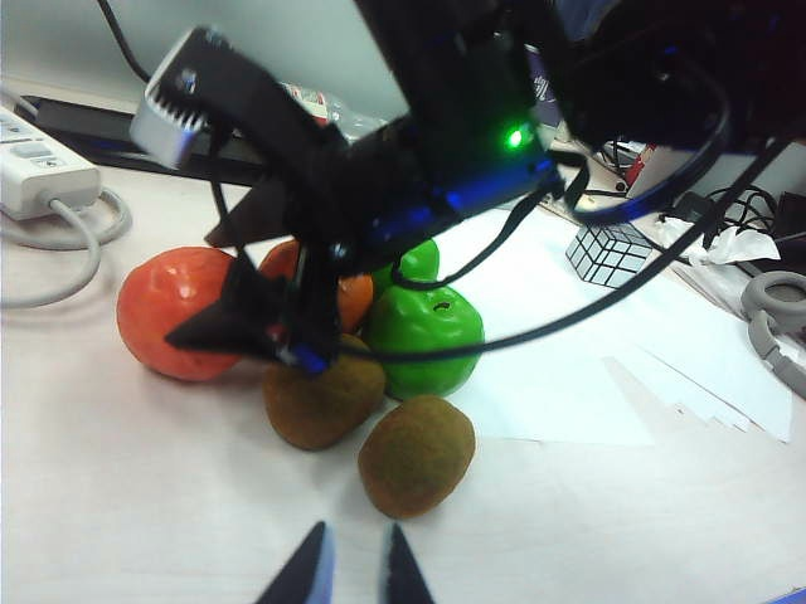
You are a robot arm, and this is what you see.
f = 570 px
Prompt: If the kiwi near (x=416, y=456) had been mistakenly moved to exactly where the white power strip is, which way would it need to go back in the image, right or left?
Response: right

Prompt: If you slide a sheet of paper down over the printed photo from its top edge, which of the white power strip or the kiwi gets hidden first?
Response: the white power strip

Prompt: After a horizontal flip of the image, would the white power strip sit on the left side of the kiwi?
Response: no

